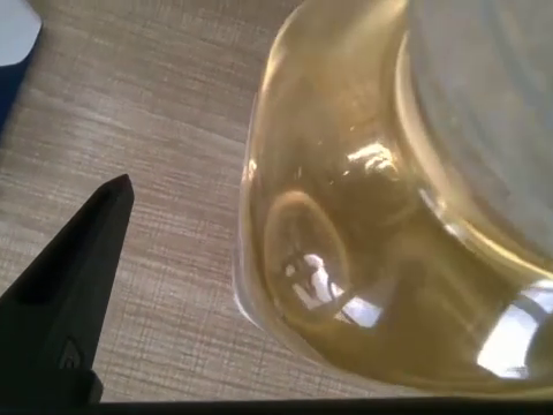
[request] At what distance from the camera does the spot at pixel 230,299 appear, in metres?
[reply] I'd estimate 0.184 m.
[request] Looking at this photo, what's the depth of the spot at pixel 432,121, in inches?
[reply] Maybe 9.2 in.
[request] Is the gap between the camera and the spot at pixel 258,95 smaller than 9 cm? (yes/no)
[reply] No.
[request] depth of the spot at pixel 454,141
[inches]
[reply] 9.3 in or so.
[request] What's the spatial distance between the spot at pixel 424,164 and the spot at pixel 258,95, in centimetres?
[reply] Around 10.3 cm.
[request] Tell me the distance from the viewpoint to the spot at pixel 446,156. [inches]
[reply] It's 9.1 in away.
